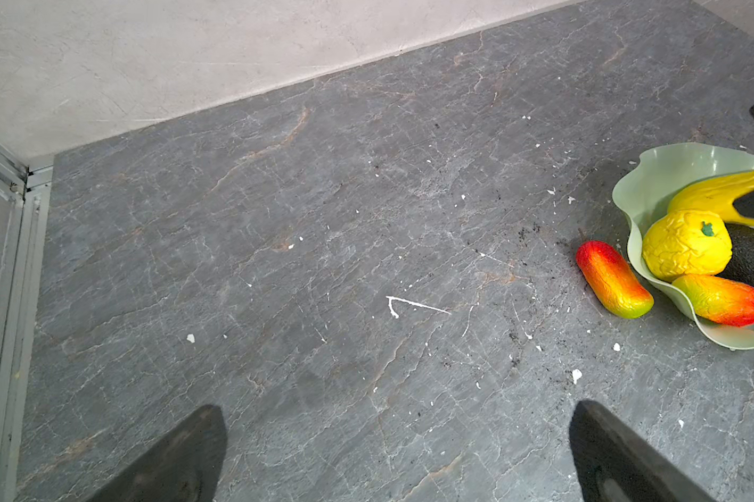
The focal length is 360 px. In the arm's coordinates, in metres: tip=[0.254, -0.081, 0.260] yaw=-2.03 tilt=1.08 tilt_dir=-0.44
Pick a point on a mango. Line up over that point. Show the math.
Mango: pixel (603, 266)
Going straight down, the gripper lands at: (404, 473)
Offset right in the image ≈ 0.209 m
Offset up in the image ≈ 0.165 m
Image right, in the arm's axes = (cos(yaw), sin(yaw)) = (cos(-2.03), sin(-2.03)) = (-0.443, -0.896)
Image up, in the arm's axes = (-sin(yaw), cos(yaw)) = (0.896, -0.443)
Move = offset right * image right + offset up * image up = 0.209 * (-0.443, -0.896) + 0.165 * (0.896, -0.443) = (0.055, -0.260) m
New position = tip + move = (0.254, -0.081) + (0.055, -0.260) = (0.309, -0.341) m
Length of the move = sqrt(0.055^2 + (-0.260)^2) = 0.266 m
Lined up before the move (within 0.02 m)? 0.266 >= 0.02, so no
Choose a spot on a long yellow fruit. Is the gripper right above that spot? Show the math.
Long yellow fruit: pixel (710, 195)
Going straight down, the gripper lands at: (404, 473)
Offset right in the image ≈ 0.325 m
Offset up in the image ≈ 0.223 m
Image right, in the arm's axes = (cos(yaw), sin(yaw)) = (cos(-2.03), sin(-2.03)) = (-0.443, -0.896)
Image up, in the arm's axes = (-sin(yaw), cos(yaw)) = (0.896, -0.443)
Move = offset right * image right + offset up * image up = 0.325 * (-0.443, -0.896) + 0.223 * (0.896, -0.443) = (0.056, -0.390) m
New position = tip + move = (0.254, -0.081) + (0.056, -0.390) = (0.310, -0.471) m
Length of the move = sqrt(0.056^2 + (-0.390)^2) = 0.394 m
Lined up (within 0.02 m)? 0.394 >= 0.02, so no
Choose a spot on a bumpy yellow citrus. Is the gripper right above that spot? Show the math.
Bumpy yellow citrus: pixel (688, 246)
Going straight down, the gripper lands at: (404, 473)
Offset right in the image ≈ 0.280 m
Offset up in the image ≈ 0.169 m
Image right, in the arm's axes = (cos(yaw), sin(yaw)) = (cos(-2.03), sin(-2.03)) = (-0.443, -0.896)
Image up, in the arm's axes = (-sin(yaw), cos(yaw)) = (0.896, -0.443)
Move = offset right * image right + offset up * image up = 0.280 * (-0.443, -0.896) + 0.169 * (0.896, -0.443) = (0.027, -0.326) m
New position = tip + move = (0.254, -0.081) + (0.027, -0.326) = (0.281, -0.407) m
Length of the move = sqrt(0.027^2 + (-0.326)^2) = 0.327 m
Lined up (within 0.02 m)? 0.327 >= 0.02, so no
